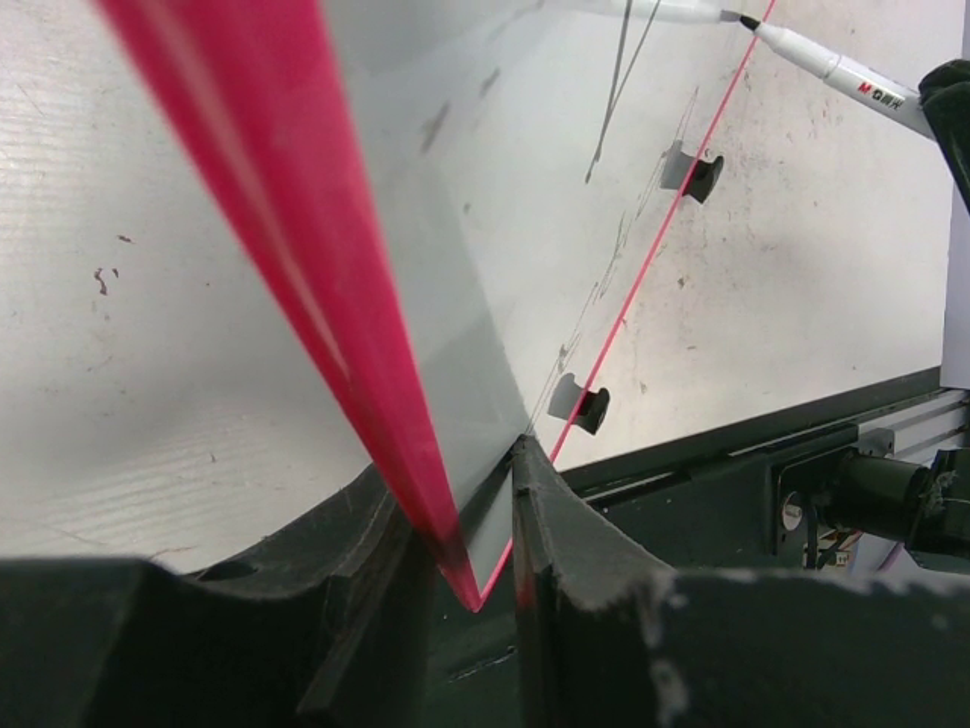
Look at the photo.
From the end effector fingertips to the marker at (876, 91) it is 186 mm.
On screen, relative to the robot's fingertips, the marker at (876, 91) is higher.
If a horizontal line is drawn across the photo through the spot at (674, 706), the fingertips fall above it.
